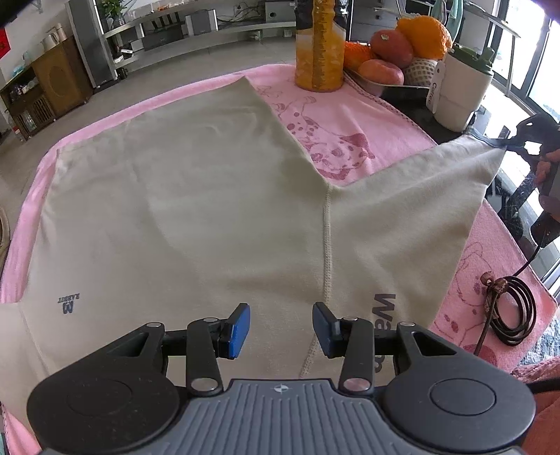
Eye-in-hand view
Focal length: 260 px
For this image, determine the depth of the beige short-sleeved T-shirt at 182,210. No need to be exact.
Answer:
25 cm.
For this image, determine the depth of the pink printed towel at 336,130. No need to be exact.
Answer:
33 cm.
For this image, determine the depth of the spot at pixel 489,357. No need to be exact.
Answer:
17 cm.
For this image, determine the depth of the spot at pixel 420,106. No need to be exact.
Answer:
37 cm.
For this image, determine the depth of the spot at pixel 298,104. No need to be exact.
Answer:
36 cm.
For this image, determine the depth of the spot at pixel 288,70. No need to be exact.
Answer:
43 cm.
